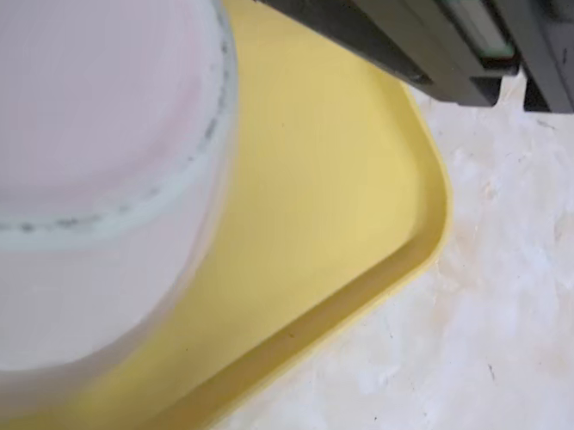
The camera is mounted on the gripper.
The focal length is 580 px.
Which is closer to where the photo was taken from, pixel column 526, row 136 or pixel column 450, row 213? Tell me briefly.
Pixel column 450, row 213, I think.
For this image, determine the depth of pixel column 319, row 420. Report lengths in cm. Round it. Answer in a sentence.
It's roughly 19 cm from the lens.
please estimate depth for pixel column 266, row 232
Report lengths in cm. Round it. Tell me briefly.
Depth: 20 cm.
